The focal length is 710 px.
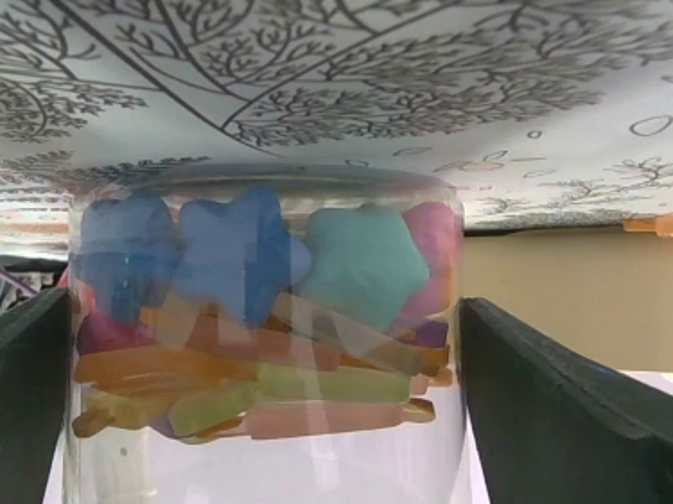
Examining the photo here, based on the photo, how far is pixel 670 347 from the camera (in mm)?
217

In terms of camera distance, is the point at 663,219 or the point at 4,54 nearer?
the point at 4,54

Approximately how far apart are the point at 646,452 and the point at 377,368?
0.056 meters

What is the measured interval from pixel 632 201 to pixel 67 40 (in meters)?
0.146

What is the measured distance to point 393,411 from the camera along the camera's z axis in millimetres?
123

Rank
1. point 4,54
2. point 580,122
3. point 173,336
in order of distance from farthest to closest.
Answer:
point 173,336, point 580,122, point 4,54

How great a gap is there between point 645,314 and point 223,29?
0.196 metres

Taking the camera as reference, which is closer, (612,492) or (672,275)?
(612,492)

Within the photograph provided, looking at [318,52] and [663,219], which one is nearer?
[318,52]

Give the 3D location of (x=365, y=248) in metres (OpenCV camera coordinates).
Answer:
(0.005, -0.001, 0.121)

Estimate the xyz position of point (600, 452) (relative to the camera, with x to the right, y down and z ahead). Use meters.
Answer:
(0.028, 0.022, 0.080)

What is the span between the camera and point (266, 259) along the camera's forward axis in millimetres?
114

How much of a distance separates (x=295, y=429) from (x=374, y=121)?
0.054 metres

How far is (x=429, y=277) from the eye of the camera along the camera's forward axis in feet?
0.428

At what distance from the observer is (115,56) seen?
60mm

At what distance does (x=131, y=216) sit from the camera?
0.117 meters

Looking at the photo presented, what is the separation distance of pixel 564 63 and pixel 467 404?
0.080m

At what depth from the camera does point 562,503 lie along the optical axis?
90 mm

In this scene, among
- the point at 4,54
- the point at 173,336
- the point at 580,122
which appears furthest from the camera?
the point at 173,336

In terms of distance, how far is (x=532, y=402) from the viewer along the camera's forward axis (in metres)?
0.100

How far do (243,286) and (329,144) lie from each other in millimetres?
28

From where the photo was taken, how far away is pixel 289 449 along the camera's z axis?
0.115 metres

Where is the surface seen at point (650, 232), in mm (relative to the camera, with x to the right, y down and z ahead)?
(94, -6, 221)
